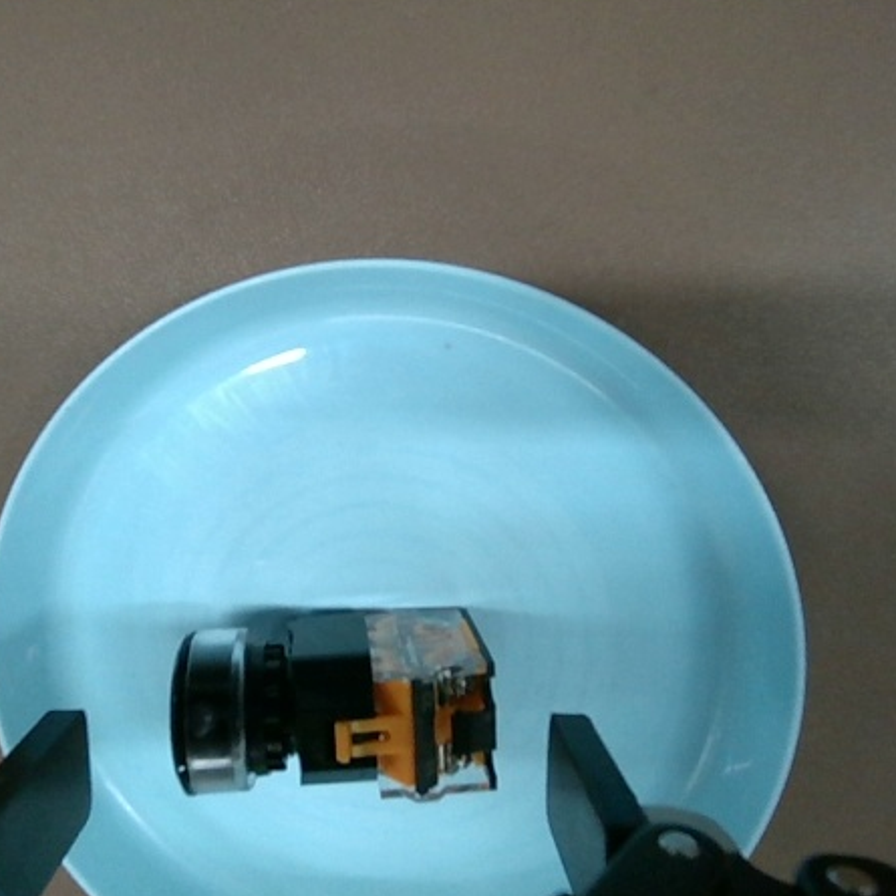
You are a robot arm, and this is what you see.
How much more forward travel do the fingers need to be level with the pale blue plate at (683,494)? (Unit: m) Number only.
0.011

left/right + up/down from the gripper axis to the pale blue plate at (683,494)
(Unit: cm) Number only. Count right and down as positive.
+8.0, -5.4

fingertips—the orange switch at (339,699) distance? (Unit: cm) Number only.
1.5

